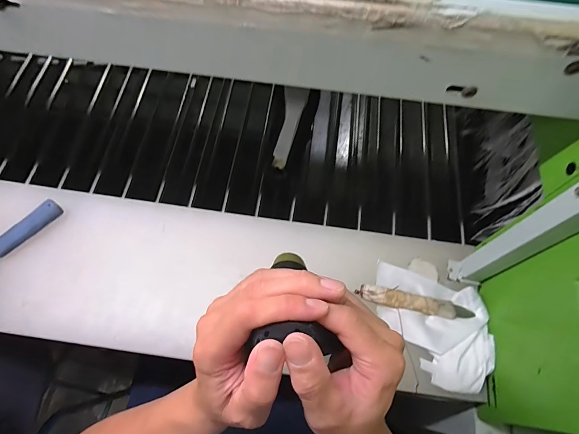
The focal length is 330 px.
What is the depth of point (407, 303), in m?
0.491
